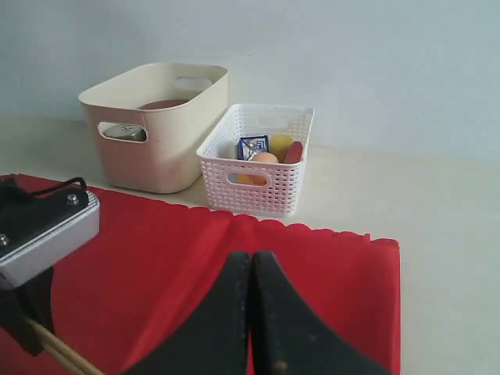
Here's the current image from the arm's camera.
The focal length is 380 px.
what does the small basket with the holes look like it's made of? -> it looks like it's made of plastic.
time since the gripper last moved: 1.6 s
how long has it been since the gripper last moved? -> it's been 1.6 seconds since the gripper last moved.
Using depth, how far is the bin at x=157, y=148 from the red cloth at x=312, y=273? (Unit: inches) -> 10.8
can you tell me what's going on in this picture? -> a red cloth is spread over a pale surface with two containers holding some items behind it, while part of a robot arm or gripper shows at the left and dark gripper fingers reach in from the bottom.
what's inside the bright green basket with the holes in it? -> the basket with the holes is actually white, and it holds a few small items, including a blue packet and something red.
